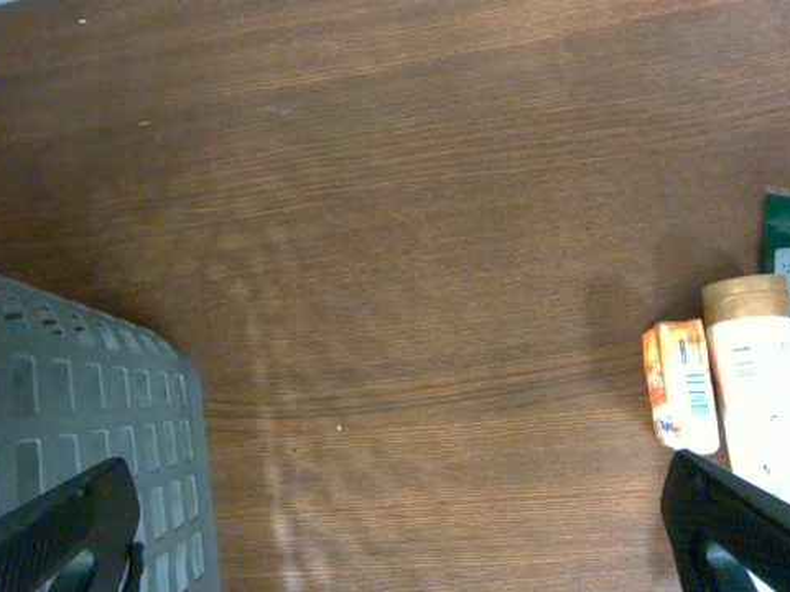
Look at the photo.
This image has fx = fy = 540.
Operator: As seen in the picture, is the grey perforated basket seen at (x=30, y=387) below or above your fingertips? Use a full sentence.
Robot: The grey perforated basket seen at (x=30, y=387) appears above the fingertips in the picture.
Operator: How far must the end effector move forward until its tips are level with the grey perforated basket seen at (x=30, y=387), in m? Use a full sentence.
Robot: Along where the gripper points, the separation between its tips and the grey perforated basket seen at (x=30, y=387) is 0.110 meters.
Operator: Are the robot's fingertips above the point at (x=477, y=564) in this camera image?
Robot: Yes.
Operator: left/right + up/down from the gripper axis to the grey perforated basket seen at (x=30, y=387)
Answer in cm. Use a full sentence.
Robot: In gripper coordinates, pointing the fingers straight at the grey perforated basket seen at (x=30, y=387) calls for a shift of 15.5 centimeters to the left and 5.9 centimeters down.
